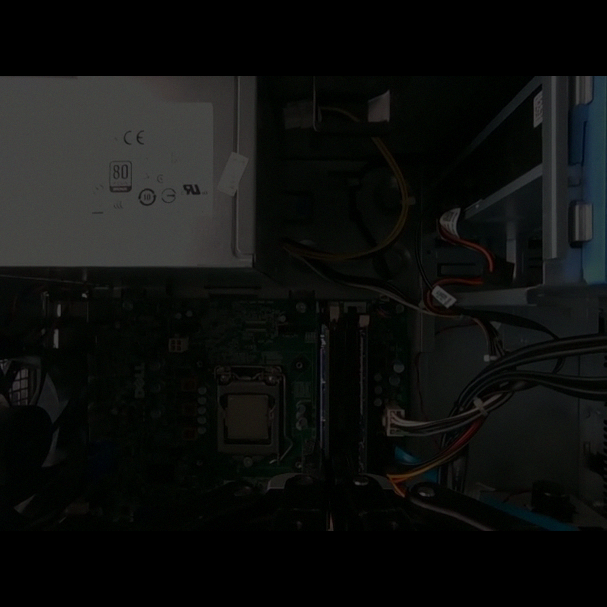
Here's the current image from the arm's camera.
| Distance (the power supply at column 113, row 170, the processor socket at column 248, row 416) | 0.191 meters |
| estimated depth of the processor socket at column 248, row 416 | 0.275 meters |
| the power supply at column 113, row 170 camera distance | 0.141 meters |
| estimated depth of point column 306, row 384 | 0.280 meters |
